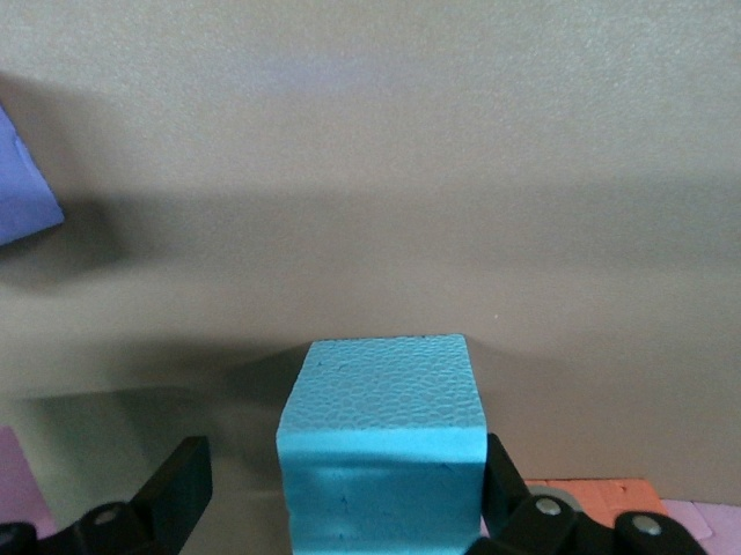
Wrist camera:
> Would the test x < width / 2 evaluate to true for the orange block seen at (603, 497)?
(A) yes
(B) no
B
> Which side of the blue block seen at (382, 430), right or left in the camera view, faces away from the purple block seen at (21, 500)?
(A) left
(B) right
B
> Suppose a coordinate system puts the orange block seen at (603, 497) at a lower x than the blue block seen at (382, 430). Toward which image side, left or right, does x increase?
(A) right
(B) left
B
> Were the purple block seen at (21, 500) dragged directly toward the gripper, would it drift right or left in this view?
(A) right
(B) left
A
